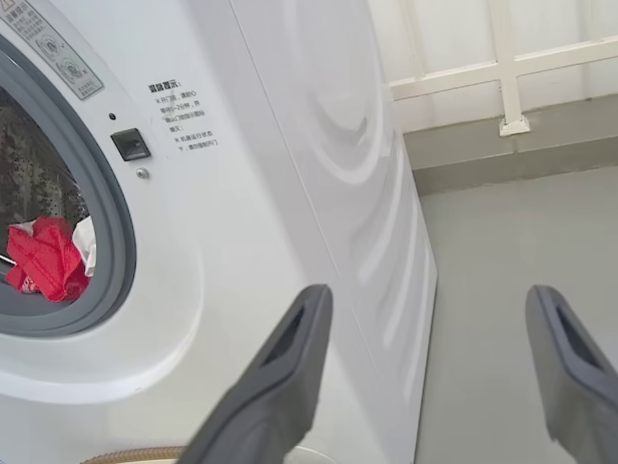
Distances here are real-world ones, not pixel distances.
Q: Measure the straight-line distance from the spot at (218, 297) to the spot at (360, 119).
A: 0.28m.
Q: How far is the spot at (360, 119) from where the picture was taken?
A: 0.59m.
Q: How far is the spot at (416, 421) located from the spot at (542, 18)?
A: 0.98m.
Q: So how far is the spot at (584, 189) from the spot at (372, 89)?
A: 0.63m.
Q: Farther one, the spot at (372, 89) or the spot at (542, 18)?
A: The spot at (542, 18).
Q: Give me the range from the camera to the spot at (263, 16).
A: 0.39m.
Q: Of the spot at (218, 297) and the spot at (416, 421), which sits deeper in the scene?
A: The spot at (416, 421).
